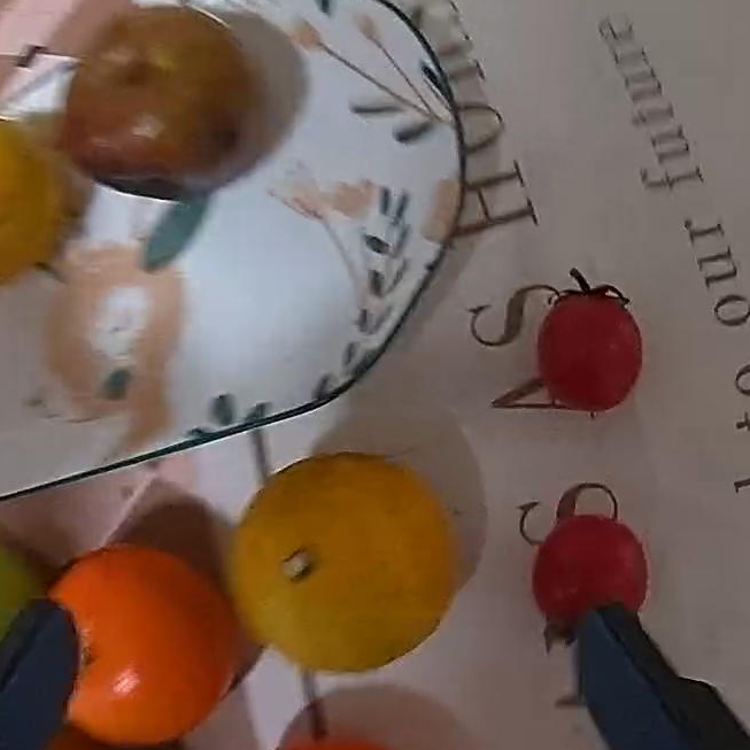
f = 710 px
Would moving the small red fruit seen at <588, 348> a bit to the right, as the camera sees it, bring it sideways closer to the yellow citrus fruit seen at <345, 550>?
1) yes 2) no
-> 2
Seen from the camera, which direction should I sweep my arm to get from the small red fruit seen at <588, 348> over to the yellow citrus fruit seen at <345, 550>: right or left?
1) left 2) right
-> 1
Tearing strips off a print of this image starting at its top, which of the yellow citrus fruit seen at <345, 550> or the small red fruit seen at <588, 348> is torn away first?
1) the yellow citrus fruit 2) the small red fruit
-> 2
